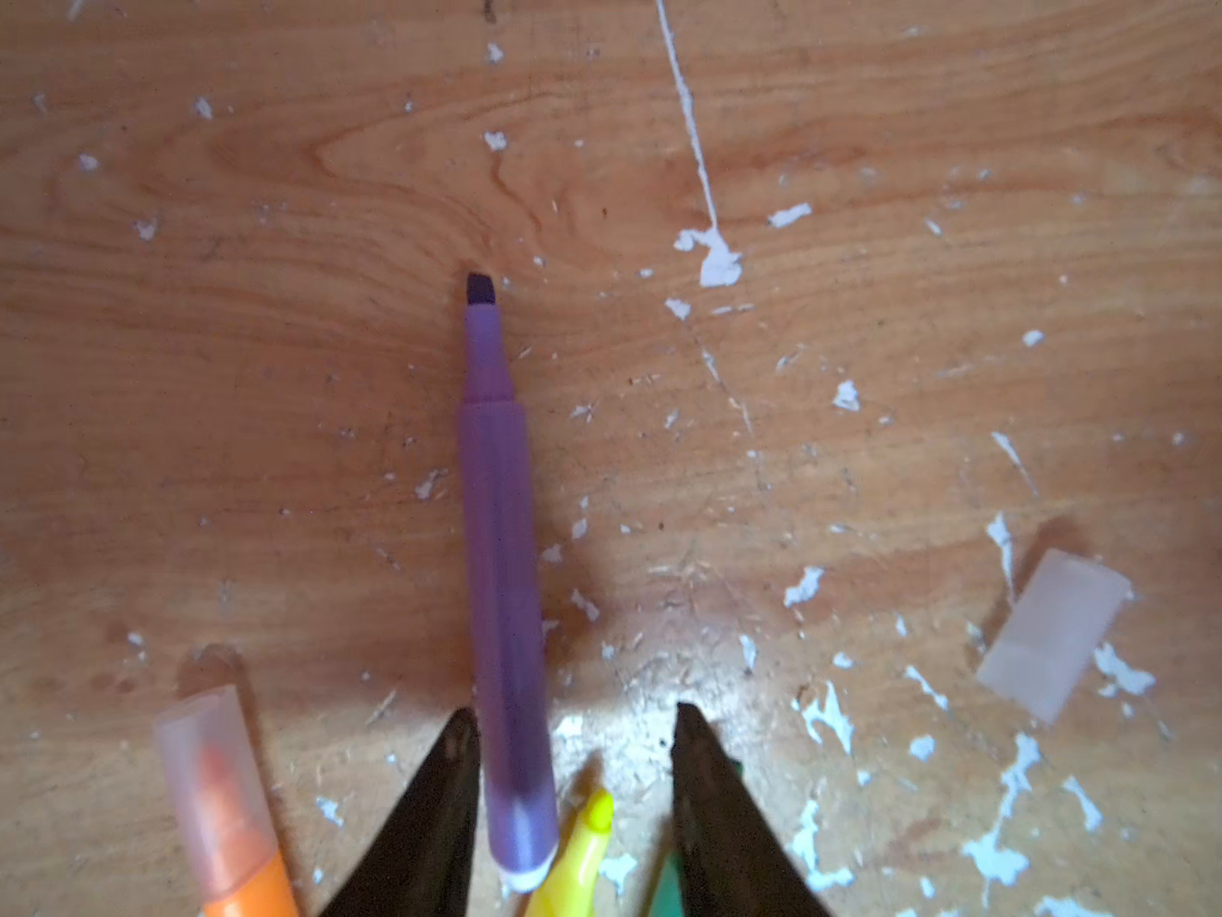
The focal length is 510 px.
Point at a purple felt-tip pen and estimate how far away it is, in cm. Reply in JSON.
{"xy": [503, 571], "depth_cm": 10.9}
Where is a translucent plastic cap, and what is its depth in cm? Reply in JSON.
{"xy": [209, 755], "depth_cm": 10.9}
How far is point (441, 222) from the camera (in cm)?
11.6
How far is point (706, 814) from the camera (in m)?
0.075
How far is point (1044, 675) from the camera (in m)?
0.120
